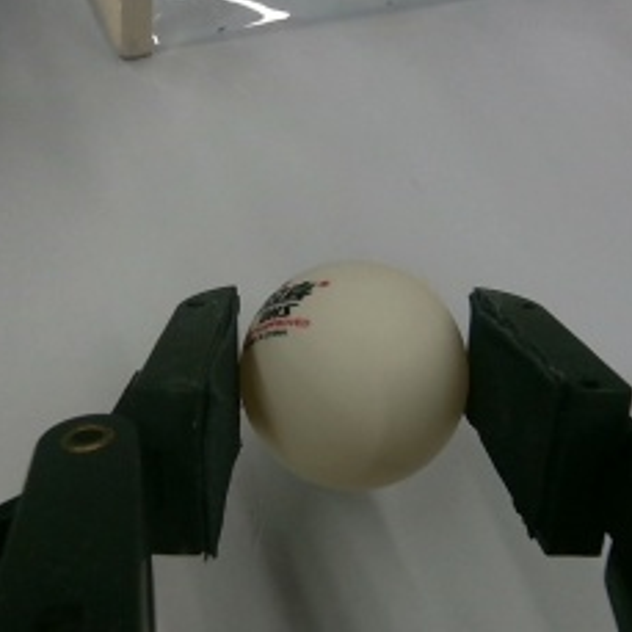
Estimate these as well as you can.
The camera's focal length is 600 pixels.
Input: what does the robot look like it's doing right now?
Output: It seems to be gripping or picking up a ball.
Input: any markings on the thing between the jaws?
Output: Yes, it has black and red printed lettering on its upper left side.
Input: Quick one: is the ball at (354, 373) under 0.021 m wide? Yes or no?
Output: No.
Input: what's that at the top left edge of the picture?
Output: It's the end of a beige, wood-looking bar next to something clear and shiny.
